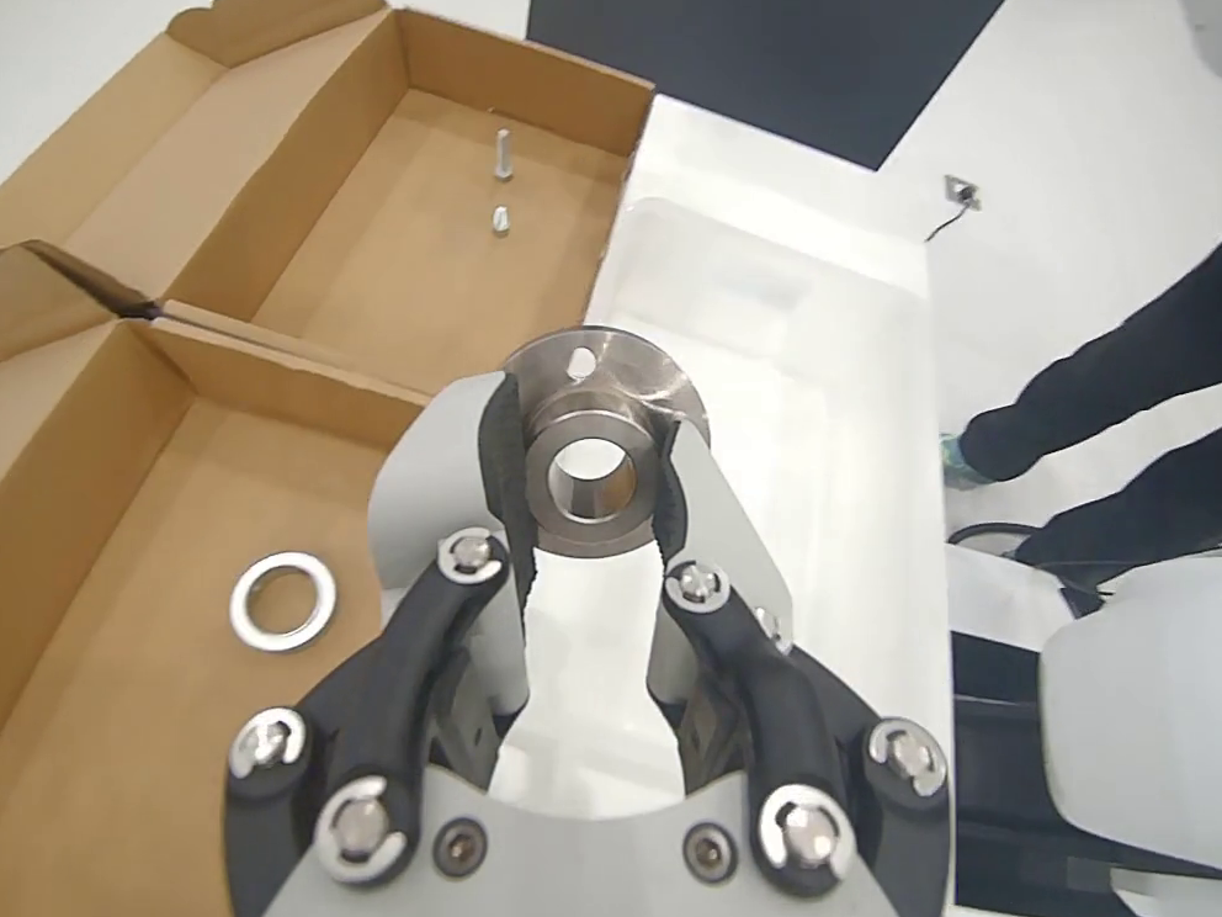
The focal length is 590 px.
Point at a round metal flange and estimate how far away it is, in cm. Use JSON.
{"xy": [606, 396], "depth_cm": 13.2}
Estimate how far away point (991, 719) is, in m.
0.734
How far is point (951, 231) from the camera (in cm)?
173.3
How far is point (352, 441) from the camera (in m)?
0.353
